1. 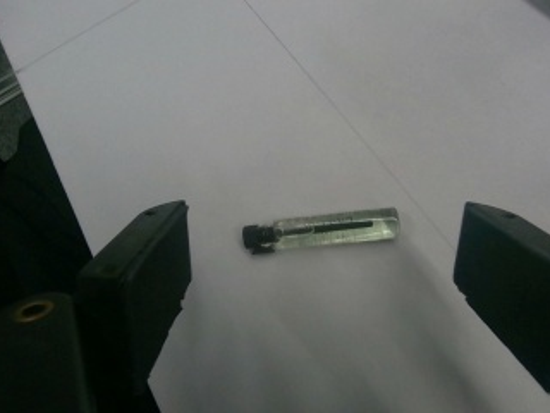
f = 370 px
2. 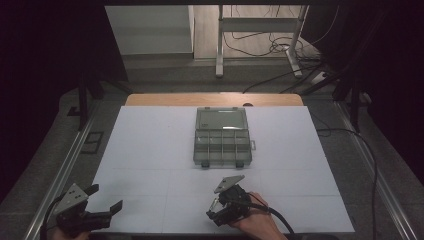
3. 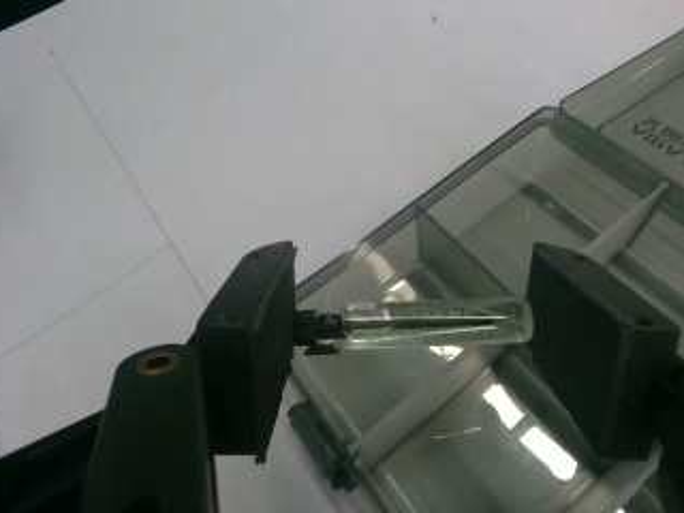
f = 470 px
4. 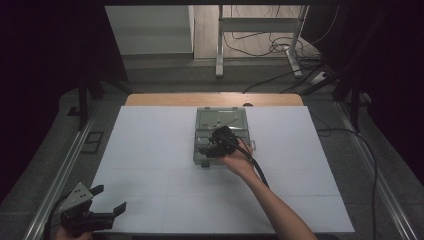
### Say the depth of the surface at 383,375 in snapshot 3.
About 0.169 m.

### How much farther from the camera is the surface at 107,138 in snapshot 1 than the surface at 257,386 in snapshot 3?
0.089 m.

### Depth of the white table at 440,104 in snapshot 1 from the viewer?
About 0.140 m.

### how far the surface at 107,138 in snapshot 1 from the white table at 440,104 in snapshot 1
About 0.135 m.

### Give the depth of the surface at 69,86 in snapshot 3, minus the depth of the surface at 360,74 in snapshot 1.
0.143 m.

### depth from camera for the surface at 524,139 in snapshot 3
About 0.174 m.

